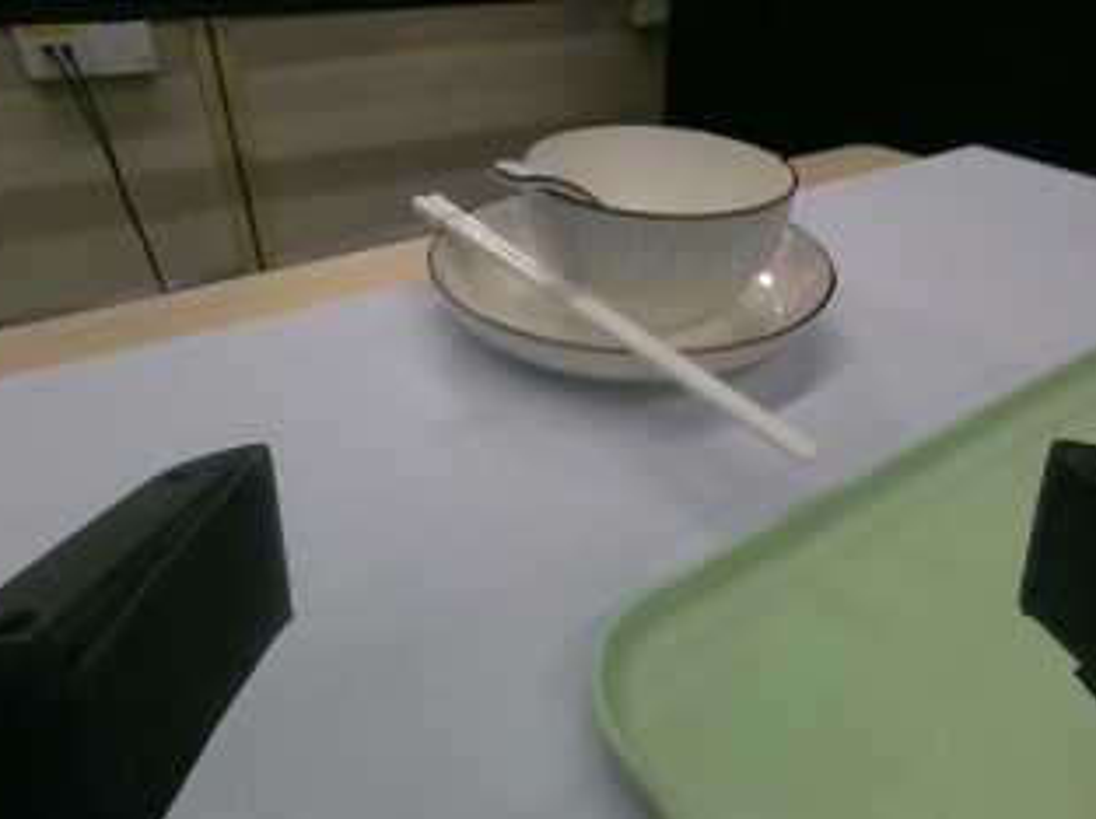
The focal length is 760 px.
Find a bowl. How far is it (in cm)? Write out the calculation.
Location: (667, 250)
Edge pixels: (532, 215), (783, 238)
Size in the image = √((783 − 532)² + (238 − 215)²) = 252 px
Actual size ≈ 9.9 cm
Distance from the camera = focal length × actual size ÷ size in the image = 760 × 9.9 ÷ 252 = 29.9 cm
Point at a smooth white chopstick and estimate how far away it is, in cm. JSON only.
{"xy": [621, 323], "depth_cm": 28.0}
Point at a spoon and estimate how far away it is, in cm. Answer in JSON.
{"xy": [523, 176], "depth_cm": 25.8}
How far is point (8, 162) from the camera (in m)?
1.131
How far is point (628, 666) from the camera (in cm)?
19.3
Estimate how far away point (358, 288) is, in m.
0.430
